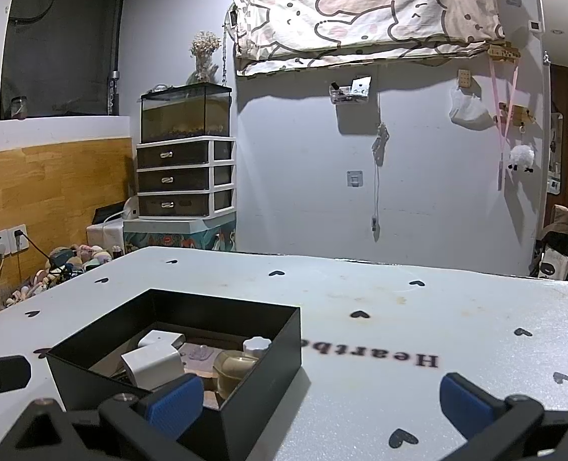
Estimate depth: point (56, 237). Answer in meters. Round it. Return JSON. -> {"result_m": 1.3}
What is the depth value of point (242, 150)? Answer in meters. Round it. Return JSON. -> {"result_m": 1.4}
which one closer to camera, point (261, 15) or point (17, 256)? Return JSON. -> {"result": "point (17, 256)"}
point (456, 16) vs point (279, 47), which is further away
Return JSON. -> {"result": "point (279, 47)"}
